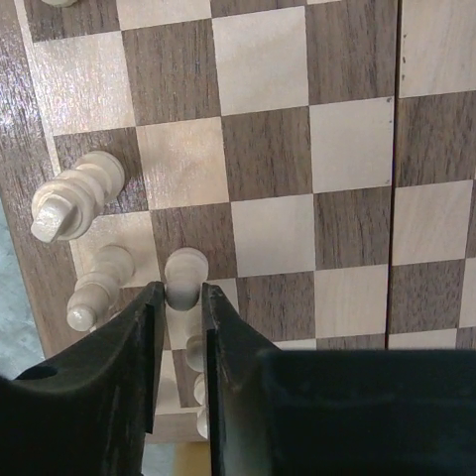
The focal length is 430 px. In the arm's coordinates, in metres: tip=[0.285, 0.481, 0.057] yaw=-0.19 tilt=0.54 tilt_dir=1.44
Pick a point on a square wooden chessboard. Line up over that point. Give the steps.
Square wooden chessboard: pixel (342, 134)
Spot straight below the gripper: (183, 289)
Offset right in the image ≈ 0.055 m
Offset up in the image ≈ 0.050 m
Image right, in the arm's axes = (cos(yaw), sin(yaw)) = (cos(-0.19), sin(-0.19)) = (0.982, -0.189)
Image up, in the arm's axes = (-sin(yaw), cos(yaw)) = (0.189, 0.982)
Move = offset right × image right + offset up × image up = 0.055 × (0.982, -0.189) + 0.050 × (0.189, 0.982) = (0.063, 0.039) m
Target = tip + move = (0.285, 0.481) + (0.063, 0.039) = (0.348, 0.520) m
Length of the move = √(0.063² + 0.039²) = 0.074 m
Lined up before moving (within 0.02 m)? 0.074 ≥ 0.02, so no
